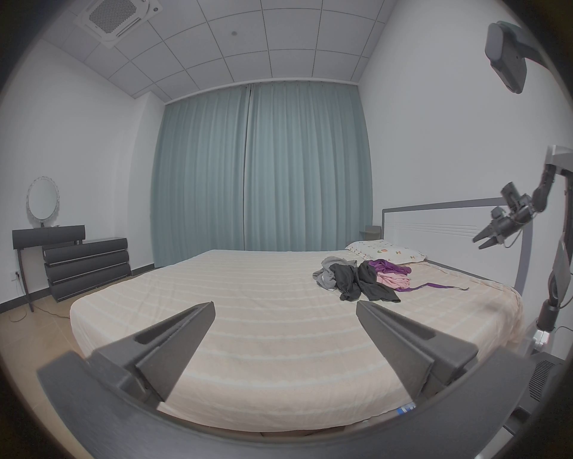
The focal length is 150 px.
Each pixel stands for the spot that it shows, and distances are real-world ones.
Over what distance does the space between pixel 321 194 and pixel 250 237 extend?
1060 millimetres

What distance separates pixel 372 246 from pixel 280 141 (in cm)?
168.7

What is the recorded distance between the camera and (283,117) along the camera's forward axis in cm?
185.7

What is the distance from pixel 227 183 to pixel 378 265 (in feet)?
6.287

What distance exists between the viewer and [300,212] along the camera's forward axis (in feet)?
6.321

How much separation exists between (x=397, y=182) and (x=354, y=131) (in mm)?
1042

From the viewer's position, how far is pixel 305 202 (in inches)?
75.49

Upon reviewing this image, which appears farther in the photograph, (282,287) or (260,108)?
(260,108)

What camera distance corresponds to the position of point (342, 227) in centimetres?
193.8

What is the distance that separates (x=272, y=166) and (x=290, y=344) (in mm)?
1916

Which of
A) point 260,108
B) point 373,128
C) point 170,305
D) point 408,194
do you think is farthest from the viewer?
point 260,108

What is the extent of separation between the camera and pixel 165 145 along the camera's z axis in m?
1.930

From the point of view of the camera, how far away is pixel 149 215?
1.976 meters

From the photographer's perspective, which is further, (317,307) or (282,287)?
(282,287)

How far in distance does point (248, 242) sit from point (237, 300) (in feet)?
4.619

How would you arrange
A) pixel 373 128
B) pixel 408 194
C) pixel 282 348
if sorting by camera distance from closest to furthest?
pixel 282 348
pixel 408 194
pixel 373 128

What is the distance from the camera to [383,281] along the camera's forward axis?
673mm

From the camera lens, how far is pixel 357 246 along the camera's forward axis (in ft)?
4.733

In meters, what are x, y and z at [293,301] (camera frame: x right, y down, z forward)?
(0.032, 0.293, 0.592)

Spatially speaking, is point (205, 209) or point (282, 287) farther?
point (205, 209)

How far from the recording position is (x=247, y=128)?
188.0cm

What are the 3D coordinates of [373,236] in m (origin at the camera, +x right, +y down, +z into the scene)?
(1.048, 0.091, 1.703)

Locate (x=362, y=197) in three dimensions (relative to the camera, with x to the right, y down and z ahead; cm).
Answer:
(102.4, -42.3, 192.3)
